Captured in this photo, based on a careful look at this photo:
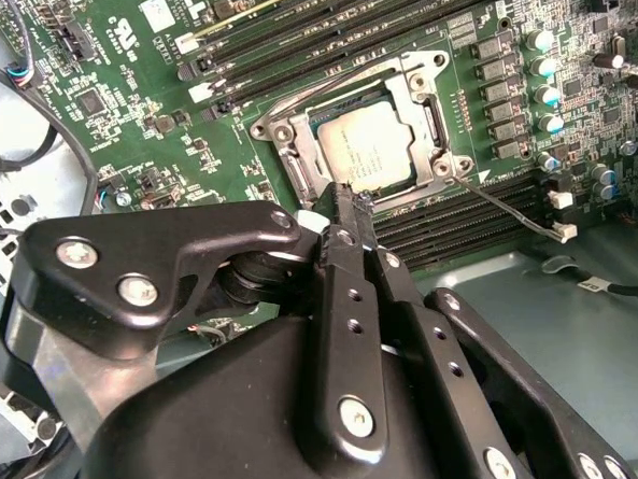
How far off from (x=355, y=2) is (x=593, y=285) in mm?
178

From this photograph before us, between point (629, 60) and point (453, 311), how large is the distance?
17.7 centimetres

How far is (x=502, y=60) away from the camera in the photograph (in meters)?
0.197

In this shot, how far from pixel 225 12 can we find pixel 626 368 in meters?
0.229

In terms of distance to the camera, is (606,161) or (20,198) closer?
(606,161)

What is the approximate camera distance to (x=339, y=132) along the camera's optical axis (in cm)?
21.1

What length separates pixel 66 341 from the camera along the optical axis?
0.068 meters

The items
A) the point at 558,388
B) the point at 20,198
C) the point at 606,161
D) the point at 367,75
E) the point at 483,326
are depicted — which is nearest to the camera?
the point at 483,326

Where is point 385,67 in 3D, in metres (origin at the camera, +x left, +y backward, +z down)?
(-0.032, -0.201, -0.082)

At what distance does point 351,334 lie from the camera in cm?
8.1

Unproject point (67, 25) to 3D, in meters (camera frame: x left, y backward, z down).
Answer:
(0.117, -0.193, -0.100)

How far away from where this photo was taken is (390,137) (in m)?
0.212

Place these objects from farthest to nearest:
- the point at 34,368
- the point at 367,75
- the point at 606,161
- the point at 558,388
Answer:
the point at 606,161 > the point at 367,75 > the point at 558,388 > the point at 34,368

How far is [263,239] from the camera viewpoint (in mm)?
104

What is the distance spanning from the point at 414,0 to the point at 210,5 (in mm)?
92

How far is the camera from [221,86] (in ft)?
0.656

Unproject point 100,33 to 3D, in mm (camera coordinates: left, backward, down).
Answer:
(103, -196, -97)

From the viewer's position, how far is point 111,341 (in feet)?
0.220

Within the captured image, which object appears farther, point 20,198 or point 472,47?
point 20,198

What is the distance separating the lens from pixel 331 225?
13.6 cm

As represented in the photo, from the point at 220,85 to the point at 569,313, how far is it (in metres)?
0.201

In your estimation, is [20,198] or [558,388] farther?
[20,198]

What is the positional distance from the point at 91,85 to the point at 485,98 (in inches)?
7.68
